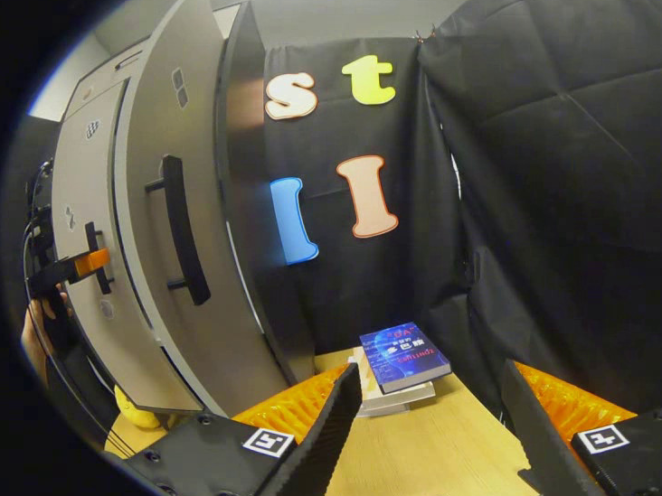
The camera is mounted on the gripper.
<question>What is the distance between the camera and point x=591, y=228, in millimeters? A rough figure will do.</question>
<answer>173 mm</answer>
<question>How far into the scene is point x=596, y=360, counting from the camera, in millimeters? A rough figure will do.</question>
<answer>206 mm</answer>
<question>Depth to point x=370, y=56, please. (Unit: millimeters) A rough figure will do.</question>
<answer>364 mm</answer>
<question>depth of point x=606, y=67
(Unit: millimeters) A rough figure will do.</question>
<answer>94 mm</answer>
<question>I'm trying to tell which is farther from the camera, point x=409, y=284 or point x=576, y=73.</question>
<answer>point x=409, y=284</answer>
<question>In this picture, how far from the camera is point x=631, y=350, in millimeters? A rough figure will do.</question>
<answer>156 mm</answer>
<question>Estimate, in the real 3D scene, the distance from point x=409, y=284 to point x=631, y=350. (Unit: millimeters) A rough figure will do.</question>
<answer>319 mm</answer>
